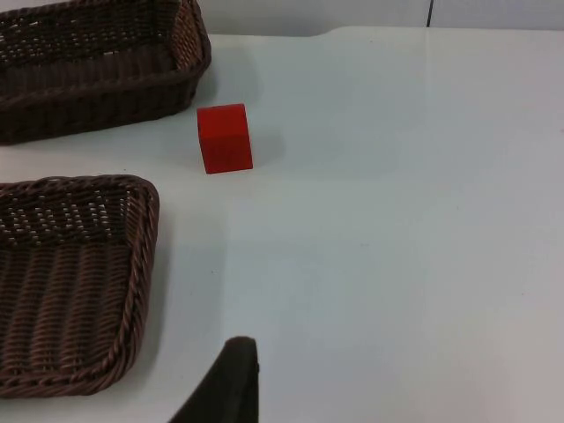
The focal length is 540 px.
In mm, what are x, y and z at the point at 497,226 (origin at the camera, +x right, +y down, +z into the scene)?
(198, 0, 494)

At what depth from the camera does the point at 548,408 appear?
385 mm

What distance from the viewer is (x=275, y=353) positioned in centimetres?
42.3

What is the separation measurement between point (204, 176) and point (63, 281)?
17.2 cm

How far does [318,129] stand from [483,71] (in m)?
0.222

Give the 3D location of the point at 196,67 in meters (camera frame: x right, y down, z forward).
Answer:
(-0.089, -0.167, 0.566)

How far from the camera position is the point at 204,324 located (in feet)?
1.453

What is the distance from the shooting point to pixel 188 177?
21.91 inches

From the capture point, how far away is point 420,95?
62.5 centimetres

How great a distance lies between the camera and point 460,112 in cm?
60.2

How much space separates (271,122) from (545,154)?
28.8cm

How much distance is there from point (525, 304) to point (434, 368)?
0.099m

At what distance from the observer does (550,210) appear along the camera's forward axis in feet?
1.654

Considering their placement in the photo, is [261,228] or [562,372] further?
[261,228]

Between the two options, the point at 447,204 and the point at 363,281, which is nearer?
the point at 363,281

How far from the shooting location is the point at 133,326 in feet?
1.242

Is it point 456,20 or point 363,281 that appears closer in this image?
point 363,281

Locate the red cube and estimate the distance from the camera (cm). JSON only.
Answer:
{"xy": [224, 137], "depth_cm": 52.4}
